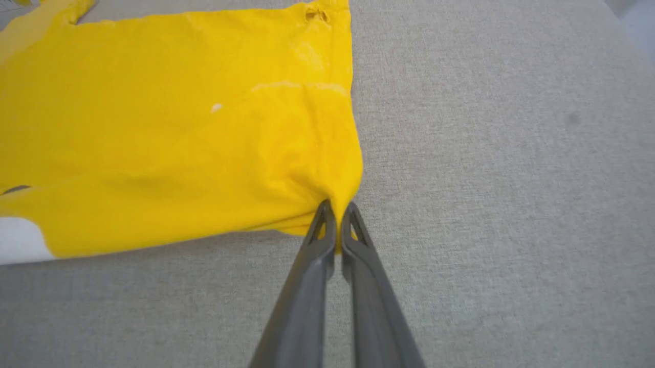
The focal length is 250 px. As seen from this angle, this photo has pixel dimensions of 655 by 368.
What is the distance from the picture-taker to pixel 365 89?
0.202 metres

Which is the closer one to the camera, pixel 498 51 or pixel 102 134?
pixel 102 134

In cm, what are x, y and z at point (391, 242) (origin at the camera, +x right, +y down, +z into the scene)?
(4.1, 3.7, 16.2)

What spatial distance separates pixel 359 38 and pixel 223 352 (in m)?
0.262

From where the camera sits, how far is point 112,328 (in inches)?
6.20

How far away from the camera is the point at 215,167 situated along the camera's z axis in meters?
0.162

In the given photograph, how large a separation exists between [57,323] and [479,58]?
378 mm

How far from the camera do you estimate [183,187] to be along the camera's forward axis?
16.5 cm

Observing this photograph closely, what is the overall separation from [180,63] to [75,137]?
0.337 feet

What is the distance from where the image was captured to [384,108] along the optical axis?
195mm

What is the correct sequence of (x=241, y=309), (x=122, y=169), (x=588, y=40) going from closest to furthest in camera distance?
1. (x=241, y=309)
2. (x=122, y=169)
3. (x=588, y=40)

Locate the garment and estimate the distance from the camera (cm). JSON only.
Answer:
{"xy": [179, 128], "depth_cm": 19.1}

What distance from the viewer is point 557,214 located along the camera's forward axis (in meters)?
0.166

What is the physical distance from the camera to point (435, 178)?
17.4cm

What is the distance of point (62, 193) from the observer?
0.169m

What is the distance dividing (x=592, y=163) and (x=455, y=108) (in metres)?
0.107

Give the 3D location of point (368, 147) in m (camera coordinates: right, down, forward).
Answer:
(0.030, -0.027, 0.183)

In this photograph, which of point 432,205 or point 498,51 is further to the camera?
point 498,51
